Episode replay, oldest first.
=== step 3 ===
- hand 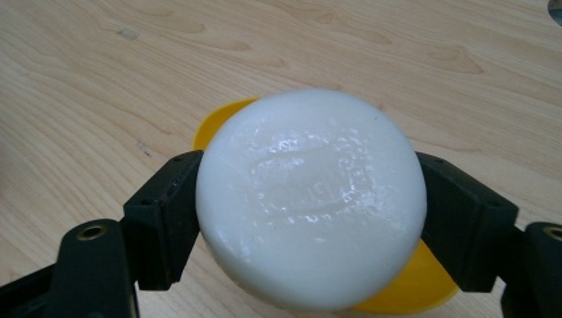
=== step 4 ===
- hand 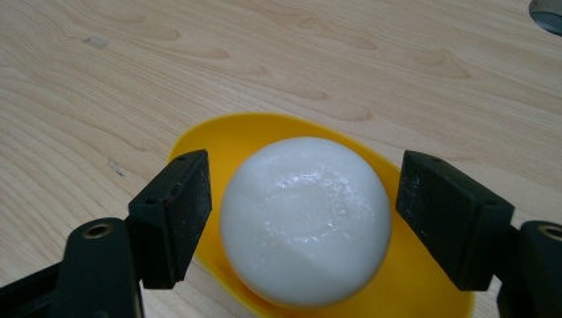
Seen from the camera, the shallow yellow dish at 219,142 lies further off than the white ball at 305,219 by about 35 mm.
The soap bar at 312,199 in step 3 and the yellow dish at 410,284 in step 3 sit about 67 mm from each other.
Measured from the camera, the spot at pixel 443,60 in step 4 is 205 mm away.
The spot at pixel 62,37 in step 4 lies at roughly 243 mm from the camera.
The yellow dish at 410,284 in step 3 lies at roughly 109 mm from the camera.
